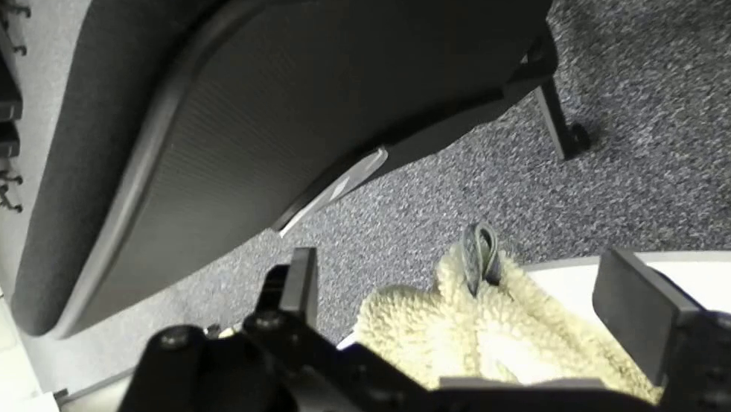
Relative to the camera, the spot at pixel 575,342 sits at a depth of 30.8 cm.
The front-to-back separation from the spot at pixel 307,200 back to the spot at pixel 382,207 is 107.9 cm.
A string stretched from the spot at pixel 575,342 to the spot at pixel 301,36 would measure 23.6 cm.
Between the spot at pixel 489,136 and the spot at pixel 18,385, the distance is 612.1 cm.
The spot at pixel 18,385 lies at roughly 534.7 cm from the camera.
